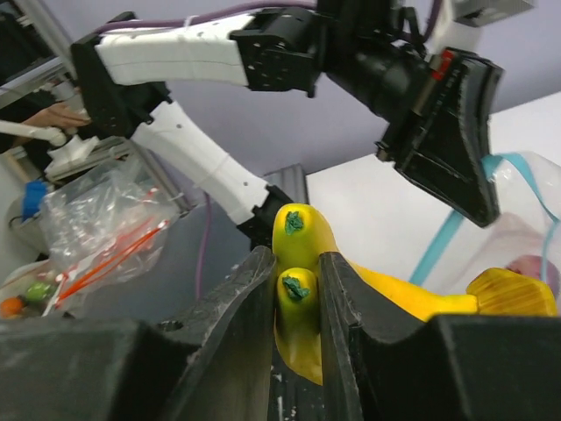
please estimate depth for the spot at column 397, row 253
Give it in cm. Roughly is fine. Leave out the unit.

59

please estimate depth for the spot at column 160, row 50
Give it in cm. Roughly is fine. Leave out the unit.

40

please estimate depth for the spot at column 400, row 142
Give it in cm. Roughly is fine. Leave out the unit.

30

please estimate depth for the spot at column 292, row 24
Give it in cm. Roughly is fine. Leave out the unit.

34

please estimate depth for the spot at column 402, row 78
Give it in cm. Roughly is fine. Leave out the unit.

30

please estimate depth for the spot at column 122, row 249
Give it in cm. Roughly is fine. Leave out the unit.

84

